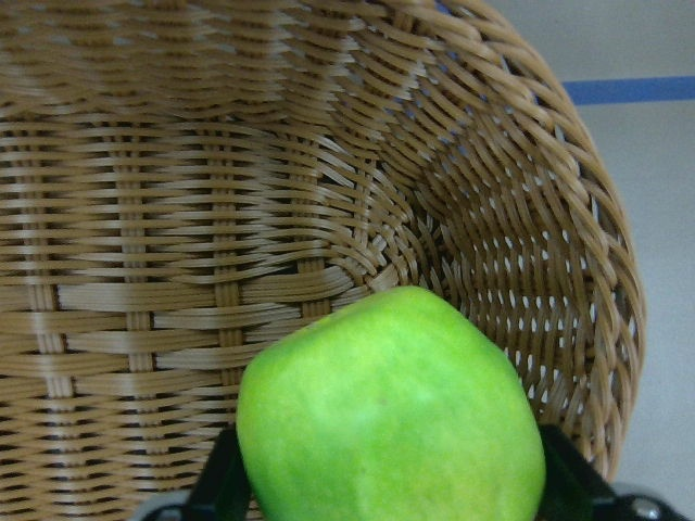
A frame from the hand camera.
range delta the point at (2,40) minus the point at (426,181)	-4 cm
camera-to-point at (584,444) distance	16 cm
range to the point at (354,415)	12 cm
